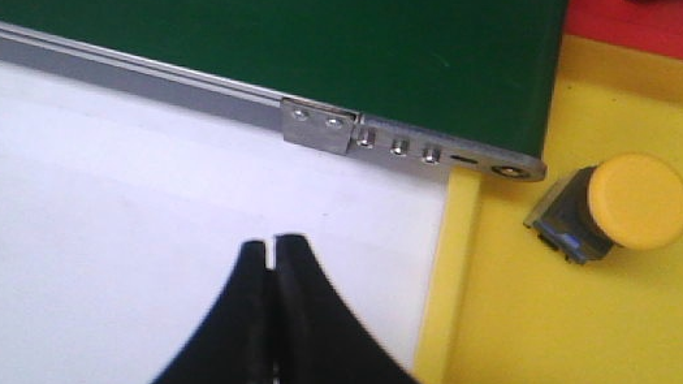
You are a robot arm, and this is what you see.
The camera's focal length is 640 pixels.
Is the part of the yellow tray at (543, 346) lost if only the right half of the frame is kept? No.
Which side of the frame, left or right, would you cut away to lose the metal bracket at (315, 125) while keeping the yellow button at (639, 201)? Left.
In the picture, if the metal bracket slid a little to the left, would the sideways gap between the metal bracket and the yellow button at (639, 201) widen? Yes.
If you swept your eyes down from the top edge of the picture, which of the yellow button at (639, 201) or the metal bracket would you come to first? The metal bracket.
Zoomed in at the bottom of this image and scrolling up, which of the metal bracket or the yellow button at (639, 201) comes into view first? The yellow button.
